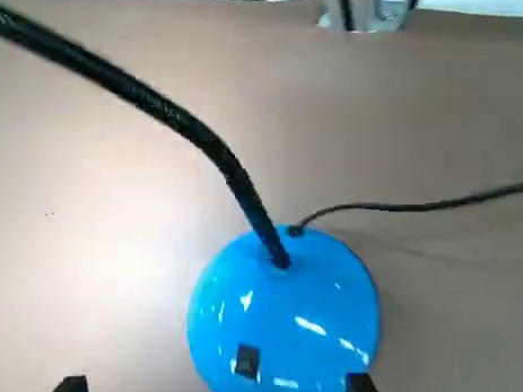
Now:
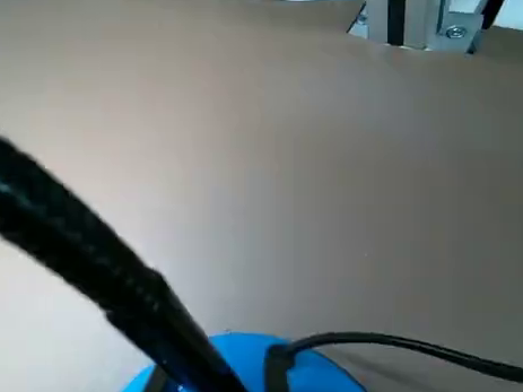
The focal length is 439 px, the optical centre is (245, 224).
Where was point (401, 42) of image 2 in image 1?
[352, 28]
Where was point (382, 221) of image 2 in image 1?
[347, 150]
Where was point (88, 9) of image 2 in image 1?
[121, 23]
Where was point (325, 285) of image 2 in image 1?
[317, 192]
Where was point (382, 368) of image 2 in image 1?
[352, 232]
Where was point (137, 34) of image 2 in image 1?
[164, 40]
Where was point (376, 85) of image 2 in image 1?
[338, 60]
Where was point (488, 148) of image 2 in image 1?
[410, 95]
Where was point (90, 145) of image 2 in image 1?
[149, 126]
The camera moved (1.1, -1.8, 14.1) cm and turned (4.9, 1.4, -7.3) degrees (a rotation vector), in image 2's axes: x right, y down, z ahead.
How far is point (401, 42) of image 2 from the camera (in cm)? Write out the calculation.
Same point in image 1: (352, 28)
Lens distortion: small
Corrected for the turn = (352, 28) rotated by (-4.9, -1.4, 7.3) degrees = (358, 86)
Disparity in y = 86 − 42 = 44 px
Pixels from centre = 86 − 224 = -138 px
Depth = (focal length × move down − pixels from centre × move ahead) / disparity = (439 × (-1.8) − (-138) × 14.1) / 44 = (-790.2 − (-1945.8)) / 44 = 1155.6 / 44 = 26.3 cm
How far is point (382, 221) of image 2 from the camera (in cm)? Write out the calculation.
Same point in image 1: (347, 150)
Lens distortion: small
Corrected for the turn = (347, 150) rotated by (-4.9, -1.4, 7.3) degrees = (341, 201)
Disparity in x = 341 − 382 = -41 px
Pixels from centre = 341 − 245 = 96 px
Depth = (focal length × move right − pixels from centre × move ahead) / disparity = (439 × 1.1 − 96 × 14.1) / (-41) = (482.9 − 1353.6) / (-41) = -870.7 / (-41) = 21.2 cm
